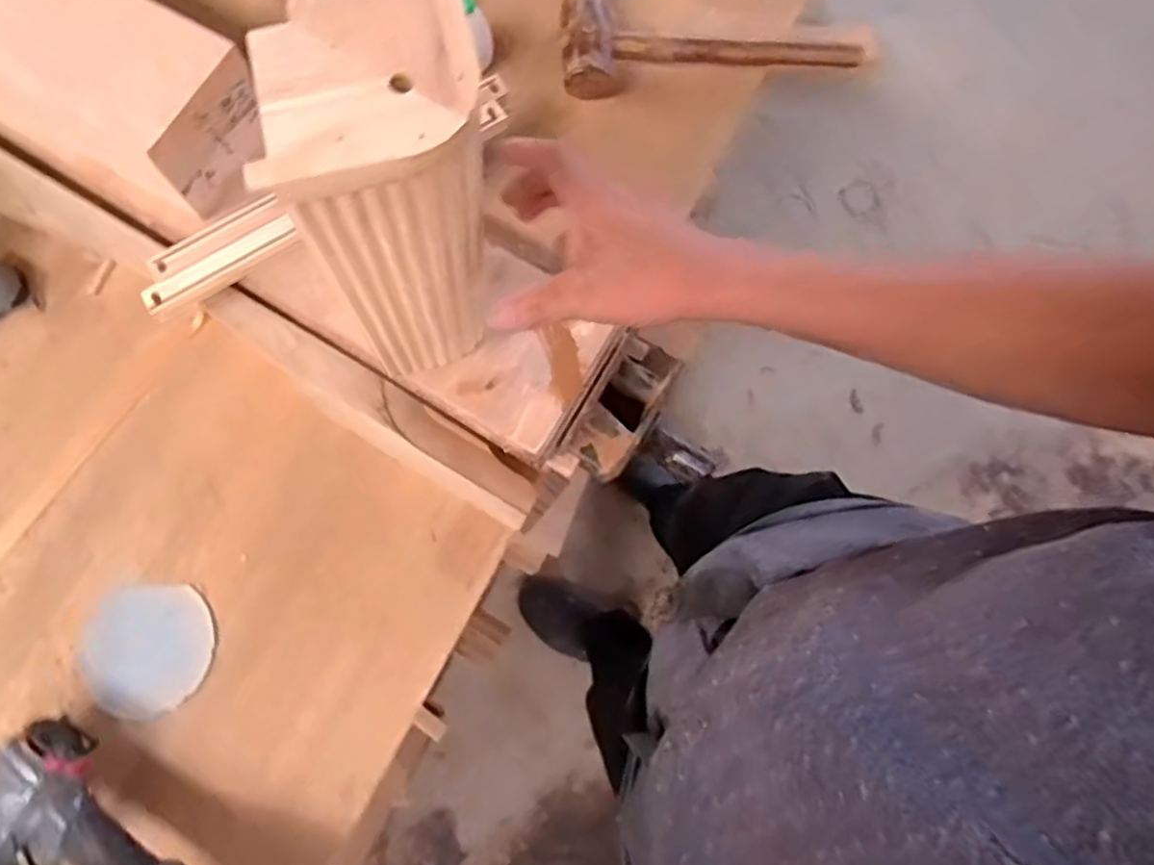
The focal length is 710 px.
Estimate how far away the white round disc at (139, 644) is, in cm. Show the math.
Opposite edges: (78, 648), (217, 648)
True size ~ 12.4 cm
Apparent size = 217 - 78 = 139 px
Depth = focal length * true size / apparent size = 710 * 12.4 / 139 = 63.3 cm
